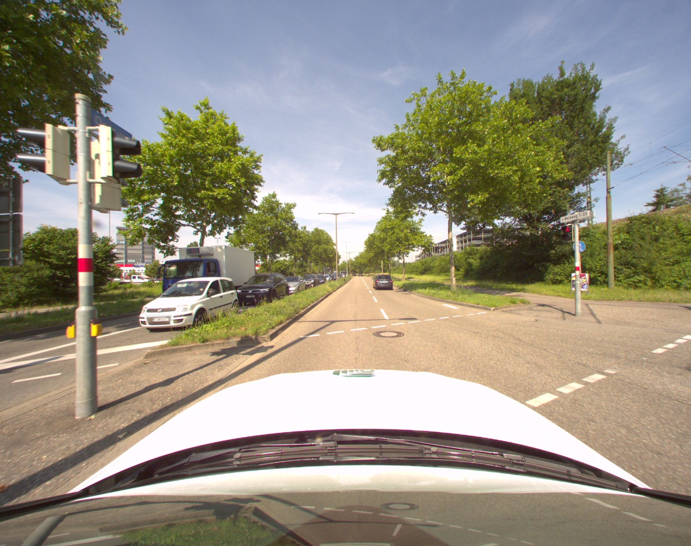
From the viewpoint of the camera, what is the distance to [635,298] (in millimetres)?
11069

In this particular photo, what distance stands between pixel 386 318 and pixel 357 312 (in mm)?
1608

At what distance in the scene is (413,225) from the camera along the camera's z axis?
33.9 meters

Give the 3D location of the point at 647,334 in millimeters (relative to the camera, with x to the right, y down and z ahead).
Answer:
(6929, 1459, 6024)

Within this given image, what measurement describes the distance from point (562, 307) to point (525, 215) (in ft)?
58.2

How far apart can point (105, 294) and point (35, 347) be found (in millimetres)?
17459

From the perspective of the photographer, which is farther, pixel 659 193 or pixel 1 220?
pixel 659 193

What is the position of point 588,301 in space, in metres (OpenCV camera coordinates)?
(10.30, 1.28, 11.16)

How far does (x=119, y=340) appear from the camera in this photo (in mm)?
6296

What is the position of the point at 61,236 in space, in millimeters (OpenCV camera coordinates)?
(-19635, -2331, 17562)

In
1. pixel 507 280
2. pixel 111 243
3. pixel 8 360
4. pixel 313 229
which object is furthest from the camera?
pixel 313 229

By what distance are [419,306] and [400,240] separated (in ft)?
73.9

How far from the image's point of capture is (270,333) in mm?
6048

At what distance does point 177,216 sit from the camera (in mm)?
20931

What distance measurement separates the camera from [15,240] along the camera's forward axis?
873 cm

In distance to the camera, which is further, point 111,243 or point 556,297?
point 111,243

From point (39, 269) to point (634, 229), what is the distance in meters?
36.7

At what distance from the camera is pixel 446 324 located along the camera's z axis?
23.9 ft

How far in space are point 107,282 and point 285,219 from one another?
18474 millimetres

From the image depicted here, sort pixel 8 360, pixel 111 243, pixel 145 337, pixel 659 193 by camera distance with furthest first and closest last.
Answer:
pixel 659 193
pixel 111 243
pixel 145 337
pixel 8 360

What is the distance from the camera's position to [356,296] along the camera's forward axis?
16095mm

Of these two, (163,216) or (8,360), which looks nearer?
(8,360)

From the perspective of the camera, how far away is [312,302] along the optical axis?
11.7 metres
